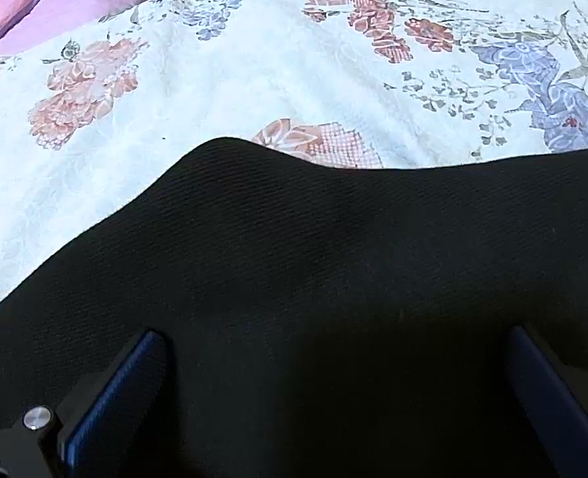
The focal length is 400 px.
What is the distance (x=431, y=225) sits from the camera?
0.116 metres

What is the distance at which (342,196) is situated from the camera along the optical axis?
12.1cm

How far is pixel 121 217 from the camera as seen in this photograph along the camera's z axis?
0.378ft

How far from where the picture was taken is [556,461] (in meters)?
0.067

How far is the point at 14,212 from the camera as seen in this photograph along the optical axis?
0.167 metres

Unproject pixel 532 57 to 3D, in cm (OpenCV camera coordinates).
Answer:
(13.9, -10.7, 19.1)

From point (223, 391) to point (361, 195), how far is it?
71 millimetres

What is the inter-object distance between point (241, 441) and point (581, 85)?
240 millimetres

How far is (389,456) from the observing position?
0.091 metres

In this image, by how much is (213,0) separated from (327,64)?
0.126m

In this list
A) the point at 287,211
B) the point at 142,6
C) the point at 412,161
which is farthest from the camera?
the point at 142,6

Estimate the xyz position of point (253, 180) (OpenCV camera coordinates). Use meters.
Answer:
(-0.012, -0.017, 0.117)

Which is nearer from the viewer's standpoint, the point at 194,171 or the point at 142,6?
the point at 194,171

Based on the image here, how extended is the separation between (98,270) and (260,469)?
7.2 cm

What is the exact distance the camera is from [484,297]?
4.13 inches

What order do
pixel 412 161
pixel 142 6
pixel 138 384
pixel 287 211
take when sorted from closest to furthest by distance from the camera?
1. pixel 138 384
2. pixel 287 211
3. pixel 412 161
4. pixel 142 6

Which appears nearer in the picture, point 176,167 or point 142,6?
point 176,167

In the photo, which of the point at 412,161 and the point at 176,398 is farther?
the point at 412,161

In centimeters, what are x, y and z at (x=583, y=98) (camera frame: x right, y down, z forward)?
(15.7, -7.6, 17.0)

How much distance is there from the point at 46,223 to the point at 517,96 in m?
0.236

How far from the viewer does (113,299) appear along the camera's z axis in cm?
11.0

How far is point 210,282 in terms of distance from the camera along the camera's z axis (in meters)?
0.111
